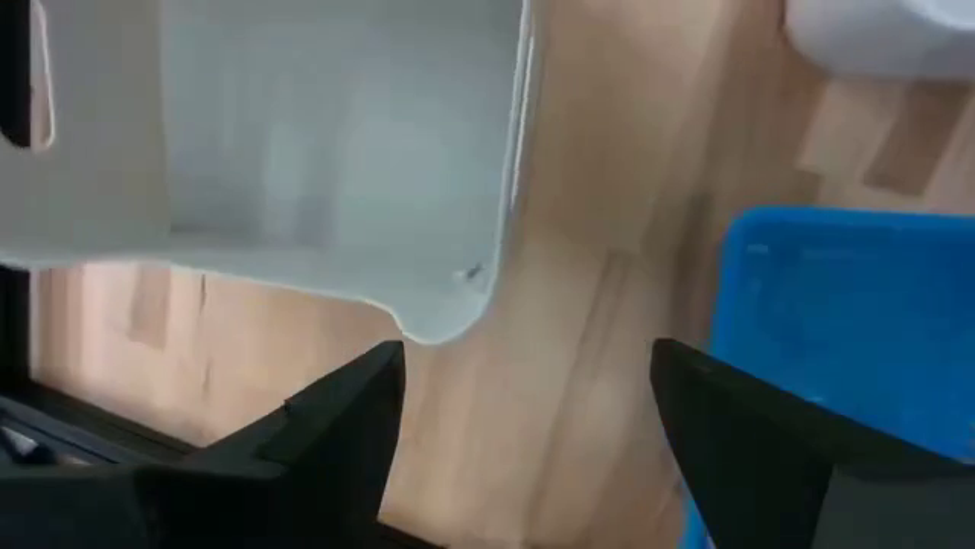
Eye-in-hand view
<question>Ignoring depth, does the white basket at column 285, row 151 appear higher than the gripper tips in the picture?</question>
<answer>yes</answer>
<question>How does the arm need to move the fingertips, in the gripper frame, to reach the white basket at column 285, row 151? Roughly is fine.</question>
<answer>left 4 in / up 1 in / forward 6 in</answer>
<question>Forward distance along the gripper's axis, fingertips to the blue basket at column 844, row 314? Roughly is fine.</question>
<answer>3 in</answer>
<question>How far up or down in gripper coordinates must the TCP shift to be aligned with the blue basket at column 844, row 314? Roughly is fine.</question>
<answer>down 1 in</answer>
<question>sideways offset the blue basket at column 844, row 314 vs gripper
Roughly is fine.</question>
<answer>right 5 in</answer>
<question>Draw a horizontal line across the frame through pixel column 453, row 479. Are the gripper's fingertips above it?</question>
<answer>yes</answer>
